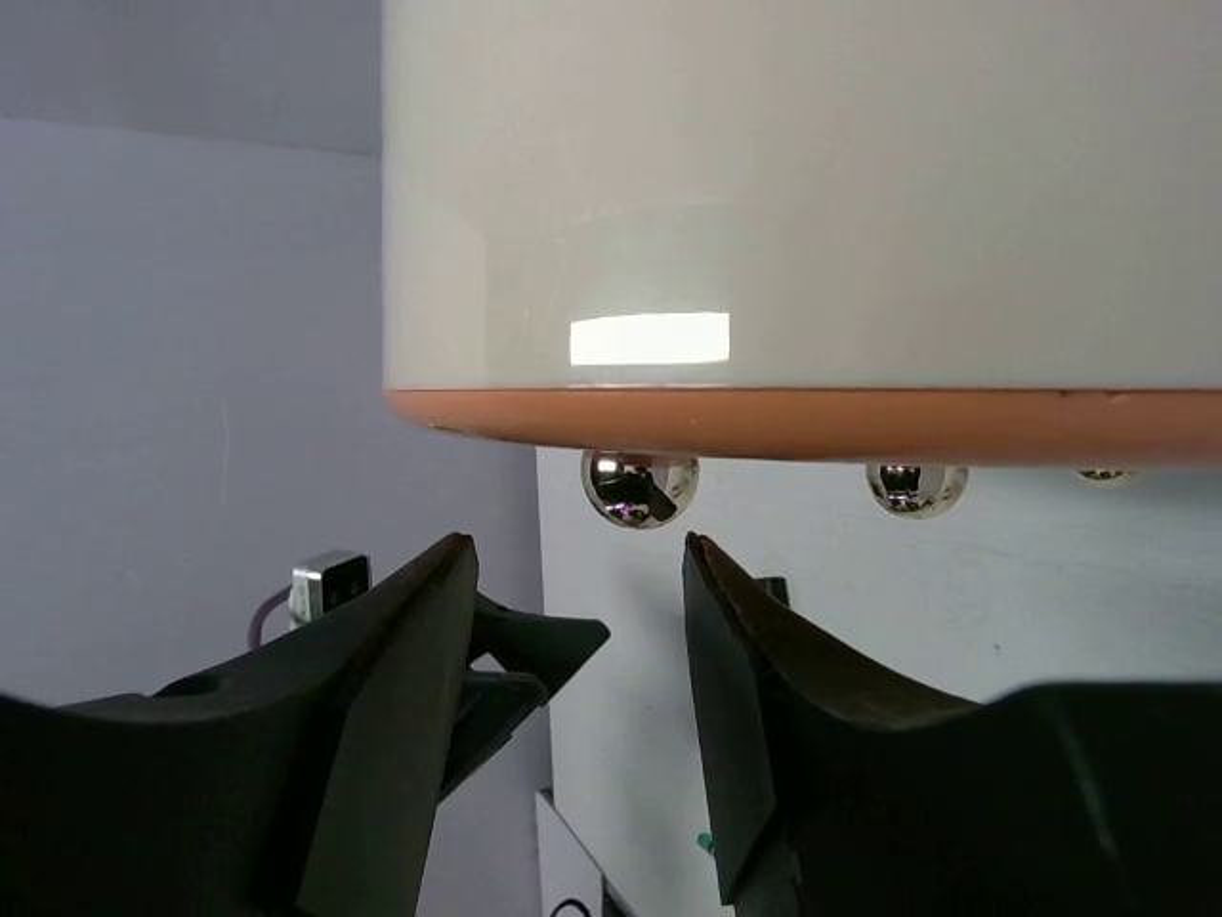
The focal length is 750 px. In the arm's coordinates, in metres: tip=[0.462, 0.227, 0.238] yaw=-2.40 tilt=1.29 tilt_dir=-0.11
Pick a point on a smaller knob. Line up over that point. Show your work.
Smaller knob: at (638, 491)
Where the gripper would land: (1216, 505)
Offset right in the picture ≈ 0.012 m, after correcting for the viewing angle (in raw pixels, the point is left of the landing spot)
Offset up in the picture ≈ 0.013 m
Picture right, in the arm's axes = (cos(yaw), sin(yaw)) = (cos(-2.40), sin(-2.40)) = (-0.737, -0.675)
Picture up, in the arm's axes = (-sin(yaw), cos(yaw)) = (0.675, -0.737)
Move = offset right * picture right + offset up * picture up = 0.012 * (-0.737, -0.675) + 0.013 * (0.675, -0.737) = (0.000, -0.018) m
Target = tip + move = (0.462, 0.227) + (0.000, -0.018) = (0.462, 0.209) m
Length of the move = sqrt(0.000^2 + (-0.018)^2) = 0.018 m
Lined up before moving (within 0.02 m)? 0.018 < 0.02, so yes
